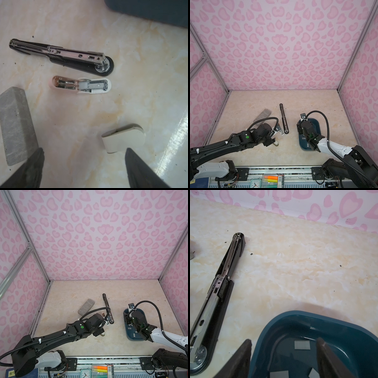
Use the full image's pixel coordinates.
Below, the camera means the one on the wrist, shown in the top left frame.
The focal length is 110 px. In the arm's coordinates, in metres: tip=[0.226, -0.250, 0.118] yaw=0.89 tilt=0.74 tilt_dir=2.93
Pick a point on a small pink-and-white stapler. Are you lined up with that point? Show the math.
Small pink-and-white stapler: at (80, 84)
Going straight down, the gripper lands at: (104, 133)
Offset right in the picture ≈ -0.040 m
Offset up in the picture ≈ 0.084 m
Picture right, in the arm's axes = (cos(yaw), sin(yaw)) = (cos(0.89), sin(0.89)) = (0.629, 0.777)
Picture up, in the arm's axes = (-sin(yaw), cos(yaw)) = (-0.777, 0.629)
Move = offset right * picture right + offset up * picture up = -0.040 * (0.629, 0.777) + 0.084 * (-0.777, 0.629) = (-0.090, 0.022) m
Target = tip + move = (0.226, -0.250) + (-0.090, 0.022) = (0.136, -0.228) m
Length of the move = sqrt((-0.090)^2 + 0.022^2) = 0.093 m
Lined up (within 0.02 m)? 0.093 >= 0.02, so no
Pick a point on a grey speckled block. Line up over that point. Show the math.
Grey speckled block: at (15, 122)
Going straight down, the gripper lands at: (104, 133)
Offset right in the picture ≈ -0.194 m
Offset up in the picture ≈ 0.018 m
Picture right, in the arm's axes = (cos(yaw), sin(yaw)) = (cos(0.89), sin(0.89)) = (0.629, 0.777)
Picture up, in the arm's axes = (-sin(yaw), cos(yaw)) = (-0.777, 0.629)
Move = offset right * picture right + offset up * picture up = -0.194 * (0.629, 0.777) + 0.018 * (-0.777, 0.629) = (-0.136, -0.139) m
Target = tip + move = (0.226, -0.250) + (-0.136, -0.139) = (0.090, -0.389) m
Length of the move = sqrt((-0.136)^2 + (-0.139)^2) = 0.194 m
Lined up before moving (within 0.02 m)? 0.194 >= 0.02, so no
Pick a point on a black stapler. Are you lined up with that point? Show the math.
Black stapler: at (61, 56)
Going straight down, the gripper lands at: (104, 133)
Offset right in the picture ≈ -0.081 m
Offset up in the picture ≈ 0.144 m
Picture right, in the arm's axes = (cos(yaw), sin(yaw)) = (cos(0.89), sin(0.89)) = (0.629, 0.777)
Picture up, in the arm's axes = (-sin(yaw), cos(yaw)) = (-0.777, 0.629)
Move = offset right * picture right + offset up * picture up = -0.081 * (0.629, 0.777) + 0.144 * (-0.777, 0.629) = (-0.163, 0.028) m
Target = tip + move = (0.226, -0.250) + (-0.163, 0.028) = (0.063, -0.222) m
Length of the move = sqrt((-0.163)^2 + 0.028^2) = 0.165 m
Lined up (within 0.02 m)? 0.165 >= 0.02, so no
